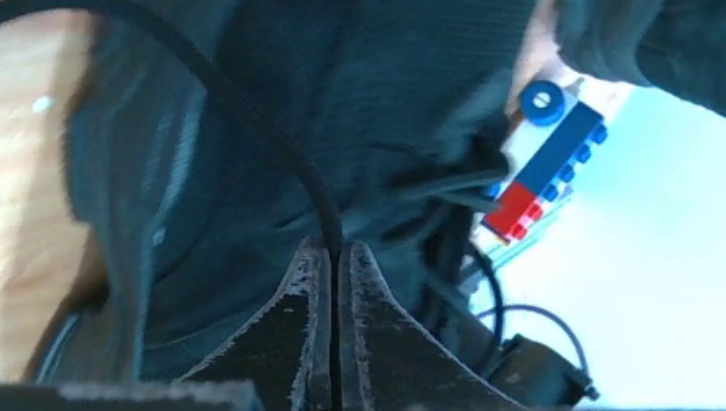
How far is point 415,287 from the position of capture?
189 millimetres

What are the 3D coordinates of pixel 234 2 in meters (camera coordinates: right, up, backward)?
(-0.027, 0.043, -0.147)

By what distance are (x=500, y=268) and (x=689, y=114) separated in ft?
0.853

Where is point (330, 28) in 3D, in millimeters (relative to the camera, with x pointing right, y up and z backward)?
(-7, 37, -147)

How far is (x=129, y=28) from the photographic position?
0.156 m

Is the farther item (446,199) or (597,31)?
(597,31)

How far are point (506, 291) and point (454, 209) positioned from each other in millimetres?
792

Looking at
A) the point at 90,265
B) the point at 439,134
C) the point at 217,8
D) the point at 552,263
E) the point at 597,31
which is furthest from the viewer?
the point at 552,263

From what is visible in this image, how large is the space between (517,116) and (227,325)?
0.315m

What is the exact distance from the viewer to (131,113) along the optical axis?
0.162 metres

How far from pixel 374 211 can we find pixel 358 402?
0.101 metres

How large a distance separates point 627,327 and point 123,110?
0.811 metres

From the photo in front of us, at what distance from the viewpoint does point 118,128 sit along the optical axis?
16.5cm

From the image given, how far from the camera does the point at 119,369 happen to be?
8.09 inches

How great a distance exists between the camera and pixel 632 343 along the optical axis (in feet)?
2.840

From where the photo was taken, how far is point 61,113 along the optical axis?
17.2 centimetres

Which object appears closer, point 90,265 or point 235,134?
point 235,134

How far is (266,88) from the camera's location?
0.500ft

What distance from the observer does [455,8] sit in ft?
0.504

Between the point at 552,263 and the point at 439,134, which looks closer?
the point at 439,134

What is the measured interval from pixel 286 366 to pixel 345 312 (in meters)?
0.022

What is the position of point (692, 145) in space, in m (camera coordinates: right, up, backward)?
(0.351, 0.064, -0.757)

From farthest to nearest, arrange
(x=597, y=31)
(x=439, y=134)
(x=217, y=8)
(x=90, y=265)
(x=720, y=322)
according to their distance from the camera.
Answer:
(x=720, y=322)
(x=597, y=31)
(x=90, y=265)
(x=439, y=134)
(x=217, y=8)
